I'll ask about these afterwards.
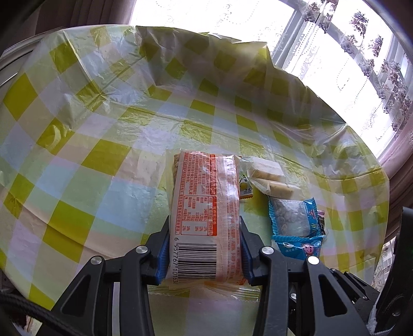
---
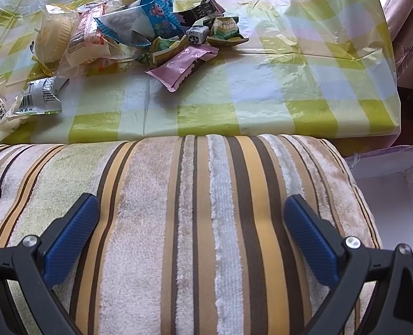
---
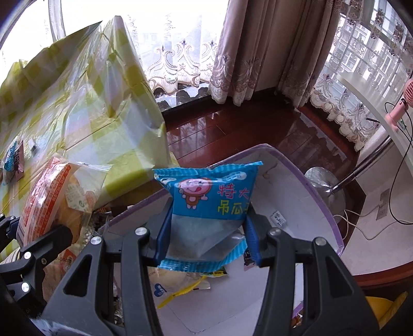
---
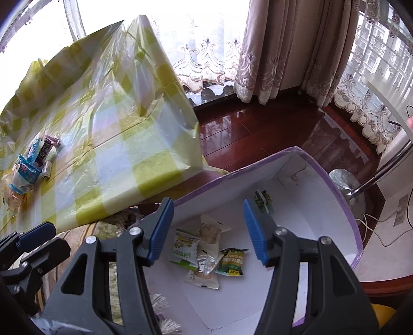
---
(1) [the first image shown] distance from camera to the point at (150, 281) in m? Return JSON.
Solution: {"value_m": 0.064}
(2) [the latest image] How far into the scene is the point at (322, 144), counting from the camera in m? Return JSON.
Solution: {"value_m": 1.056}
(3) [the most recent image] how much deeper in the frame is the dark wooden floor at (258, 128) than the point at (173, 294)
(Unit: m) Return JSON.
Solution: {"value_m": 0.868}
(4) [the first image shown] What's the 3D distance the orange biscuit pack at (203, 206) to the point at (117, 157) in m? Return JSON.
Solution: {"value_m": 0.154}
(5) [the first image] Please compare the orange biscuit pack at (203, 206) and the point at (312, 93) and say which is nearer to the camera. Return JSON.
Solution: {"value": "orange biscuit pack at (203, 206)"}
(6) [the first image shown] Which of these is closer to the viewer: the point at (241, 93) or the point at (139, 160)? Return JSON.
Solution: {"value": "point at (139, 160)"}
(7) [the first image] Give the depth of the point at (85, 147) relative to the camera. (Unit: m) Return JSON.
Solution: {"value_m": 0.180}
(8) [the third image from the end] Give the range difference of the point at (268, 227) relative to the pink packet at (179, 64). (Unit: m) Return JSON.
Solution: {"value_m": -0.088}
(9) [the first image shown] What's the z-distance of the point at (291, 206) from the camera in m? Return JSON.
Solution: {"value_m": 0.189}
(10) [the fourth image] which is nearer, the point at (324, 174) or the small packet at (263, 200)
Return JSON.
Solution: {"value": "point at (324, 174)"}
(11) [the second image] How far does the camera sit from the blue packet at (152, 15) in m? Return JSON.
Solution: {"value_m": 0.192}
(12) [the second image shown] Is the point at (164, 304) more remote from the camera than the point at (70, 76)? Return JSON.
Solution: {"value": false}
